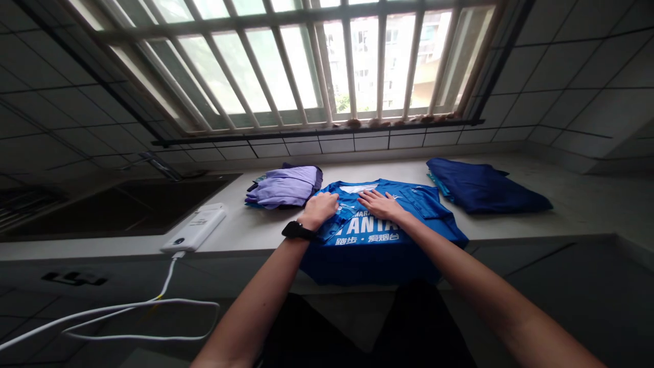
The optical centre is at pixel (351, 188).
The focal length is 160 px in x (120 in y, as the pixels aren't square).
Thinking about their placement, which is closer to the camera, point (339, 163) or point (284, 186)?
point (284, 186)

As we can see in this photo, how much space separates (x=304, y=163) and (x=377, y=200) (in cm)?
48.8

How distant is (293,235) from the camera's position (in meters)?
0.29

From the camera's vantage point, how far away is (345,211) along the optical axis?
0.44 m

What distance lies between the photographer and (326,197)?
39.3 cm

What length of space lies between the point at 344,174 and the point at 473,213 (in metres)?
0.44

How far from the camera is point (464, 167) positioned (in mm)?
506

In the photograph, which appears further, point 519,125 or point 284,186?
point 519,125

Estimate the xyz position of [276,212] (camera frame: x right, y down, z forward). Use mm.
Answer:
(-215, 90, 460)

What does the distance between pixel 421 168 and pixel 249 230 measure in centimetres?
63.7

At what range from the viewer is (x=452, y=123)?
2.100ft

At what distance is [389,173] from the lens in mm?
629

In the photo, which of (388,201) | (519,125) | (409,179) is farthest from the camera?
(519,125)

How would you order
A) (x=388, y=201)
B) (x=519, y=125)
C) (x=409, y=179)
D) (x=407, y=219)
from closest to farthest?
(x=407, y=219) < (x=388, y=201) < (x=409, y=179) < (x=519, y=125)

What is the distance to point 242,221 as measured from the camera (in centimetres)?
44.3

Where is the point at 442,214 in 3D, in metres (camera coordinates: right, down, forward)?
(0.222, 0.081, 0.393)

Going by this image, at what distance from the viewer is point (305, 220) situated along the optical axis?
1.043ft

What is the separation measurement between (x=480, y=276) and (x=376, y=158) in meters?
0.64

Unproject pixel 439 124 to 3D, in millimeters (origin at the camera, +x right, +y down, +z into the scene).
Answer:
(355, -343, 644)

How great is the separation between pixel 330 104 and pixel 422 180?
49.7 centimetres

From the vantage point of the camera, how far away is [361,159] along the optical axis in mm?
761

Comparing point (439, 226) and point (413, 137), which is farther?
point (413, 137)

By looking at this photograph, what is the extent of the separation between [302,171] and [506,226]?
58.5 cm
